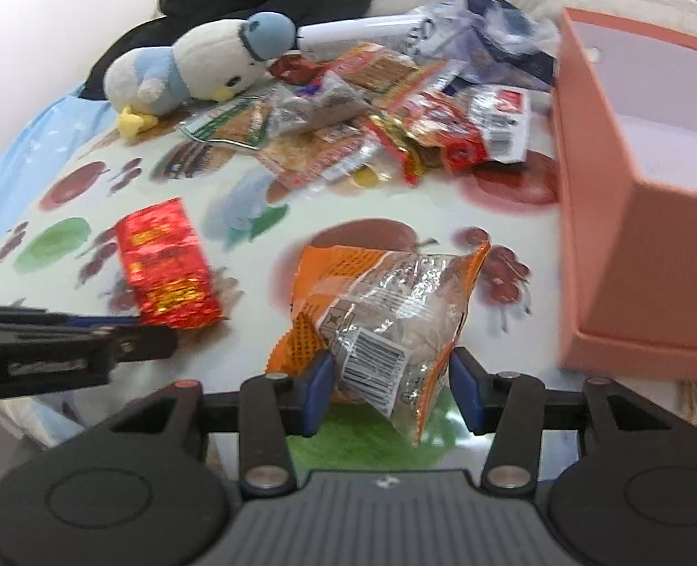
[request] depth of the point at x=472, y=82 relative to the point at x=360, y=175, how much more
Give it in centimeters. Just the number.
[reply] 5.9
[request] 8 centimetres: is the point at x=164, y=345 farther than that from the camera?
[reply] yes
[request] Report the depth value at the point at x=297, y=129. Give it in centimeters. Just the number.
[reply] 37.3
